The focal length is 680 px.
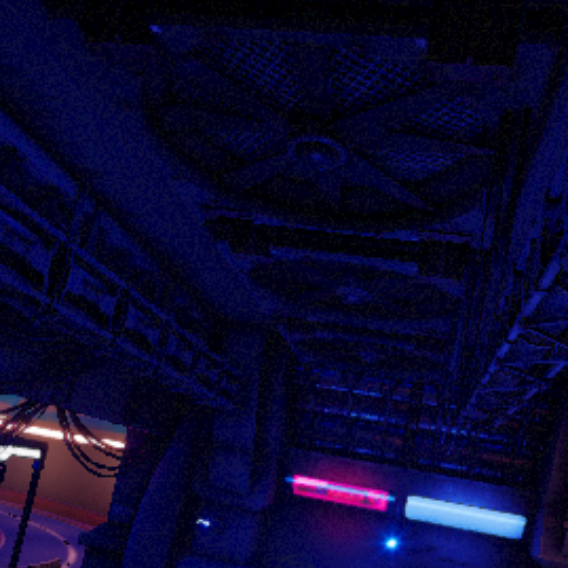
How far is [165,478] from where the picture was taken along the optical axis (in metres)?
26.1

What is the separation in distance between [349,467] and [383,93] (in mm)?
20827

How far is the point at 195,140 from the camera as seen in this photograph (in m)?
10.1

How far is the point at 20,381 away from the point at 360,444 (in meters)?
15.0

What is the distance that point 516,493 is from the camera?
82.6 feet

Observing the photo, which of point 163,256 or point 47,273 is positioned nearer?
point 47,273

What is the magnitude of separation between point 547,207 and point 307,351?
14.3 metres

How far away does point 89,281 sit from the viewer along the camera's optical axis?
507 inches

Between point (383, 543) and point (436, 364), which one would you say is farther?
point (383, 543)

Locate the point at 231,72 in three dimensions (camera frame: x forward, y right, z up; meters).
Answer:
(8.44, -0.63, 2.49)

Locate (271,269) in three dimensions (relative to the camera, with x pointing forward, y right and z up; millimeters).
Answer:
(14881, -268, 249)

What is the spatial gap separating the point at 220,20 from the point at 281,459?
73.5ft

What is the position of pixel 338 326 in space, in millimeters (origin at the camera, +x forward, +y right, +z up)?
(18228, 1495, -1226)

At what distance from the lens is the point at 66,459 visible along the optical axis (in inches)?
2792

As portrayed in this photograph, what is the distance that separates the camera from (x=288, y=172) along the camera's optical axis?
10.8m

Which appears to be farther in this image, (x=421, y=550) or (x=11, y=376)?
(x=421, y=550)

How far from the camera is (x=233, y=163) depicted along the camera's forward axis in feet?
35.0

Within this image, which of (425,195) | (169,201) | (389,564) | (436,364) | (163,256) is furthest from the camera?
(389,564)

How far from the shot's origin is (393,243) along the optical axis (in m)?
11.9

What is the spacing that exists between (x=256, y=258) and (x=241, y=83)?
4.90 metres

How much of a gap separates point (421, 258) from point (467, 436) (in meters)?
15.7

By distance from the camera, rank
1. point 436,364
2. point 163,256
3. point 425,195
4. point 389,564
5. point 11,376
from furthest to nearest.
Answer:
point 389,564
point 436,364
point 163,256
point 11,376
point 425,195

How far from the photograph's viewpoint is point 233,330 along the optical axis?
24.8 m
